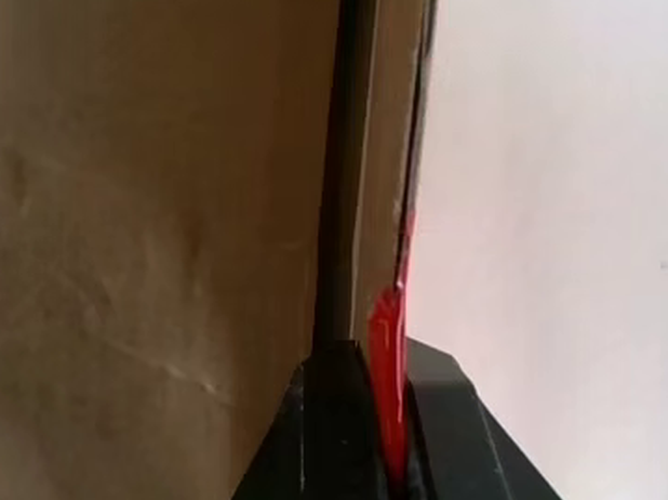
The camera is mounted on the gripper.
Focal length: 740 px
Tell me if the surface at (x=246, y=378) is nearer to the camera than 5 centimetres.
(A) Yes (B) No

B

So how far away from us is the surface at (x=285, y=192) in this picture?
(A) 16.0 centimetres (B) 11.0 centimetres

B

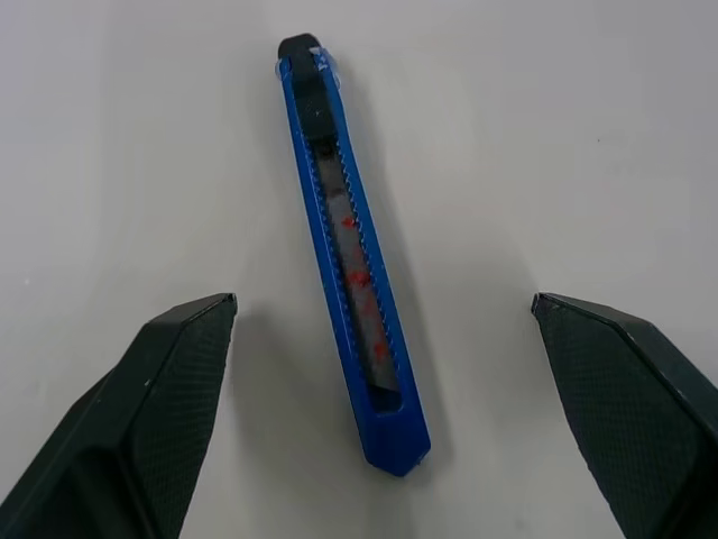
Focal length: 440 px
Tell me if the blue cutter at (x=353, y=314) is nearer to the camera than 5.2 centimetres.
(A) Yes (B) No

B

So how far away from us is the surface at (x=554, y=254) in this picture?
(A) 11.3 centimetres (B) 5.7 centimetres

A

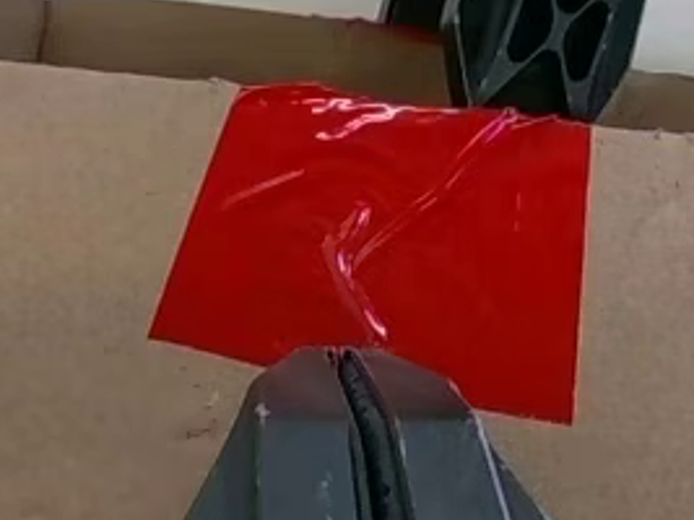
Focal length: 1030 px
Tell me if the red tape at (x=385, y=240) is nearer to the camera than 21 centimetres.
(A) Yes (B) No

A

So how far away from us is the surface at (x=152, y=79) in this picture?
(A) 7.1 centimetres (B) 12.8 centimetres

B

